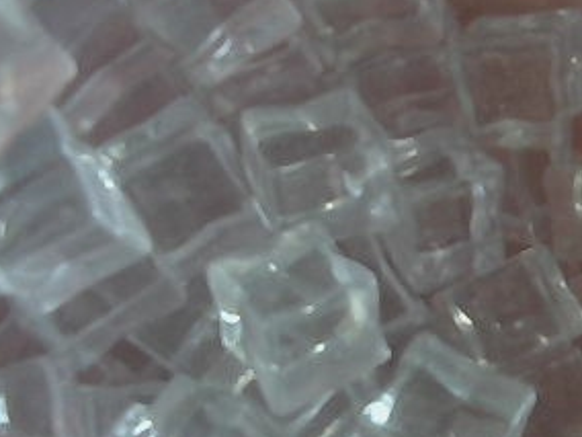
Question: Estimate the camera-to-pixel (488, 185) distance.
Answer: 17.9 cm

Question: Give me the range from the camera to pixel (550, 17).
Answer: 17.4 cm

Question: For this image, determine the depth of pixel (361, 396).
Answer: 16.3 cm

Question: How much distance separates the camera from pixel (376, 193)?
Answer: 17.3 cm

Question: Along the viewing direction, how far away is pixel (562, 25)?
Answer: 17.3 cm

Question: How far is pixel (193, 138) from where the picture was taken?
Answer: 16.6 cm

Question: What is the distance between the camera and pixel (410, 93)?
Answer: 17.5 cm

